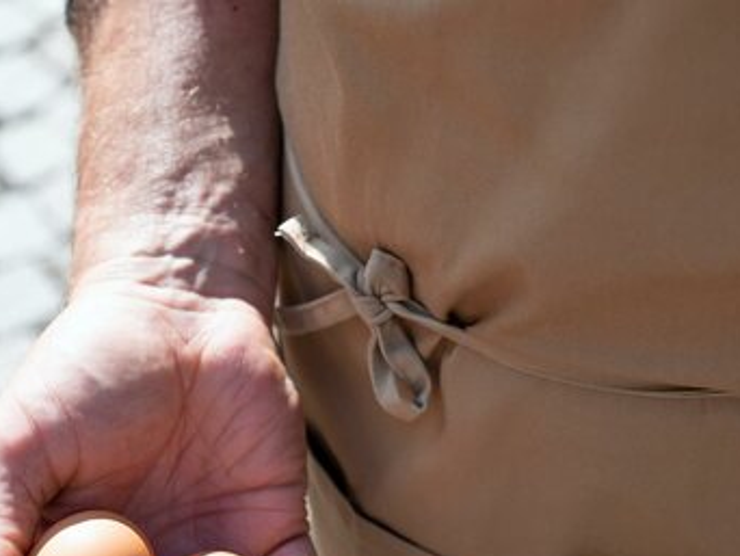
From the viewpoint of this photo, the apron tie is 85 cm away.
